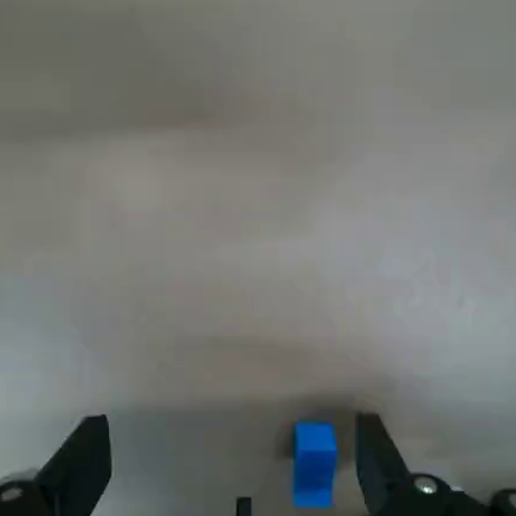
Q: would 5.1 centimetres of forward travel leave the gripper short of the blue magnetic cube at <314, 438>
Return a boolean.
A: true
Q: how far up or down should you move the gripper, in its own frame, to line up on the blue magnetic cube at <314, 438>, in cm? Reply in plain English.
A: In the end effector's frame, the vertical correction needed to align with the blue magnetic cube at <314, 438> is 4.1 centimetres down.
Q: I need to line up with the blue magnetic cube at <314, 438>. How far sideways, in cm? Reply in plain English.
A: Measured sideways from the fingers, the position of the blue magnetic cube at <314, 438> is 3.4 centimetres to the right.
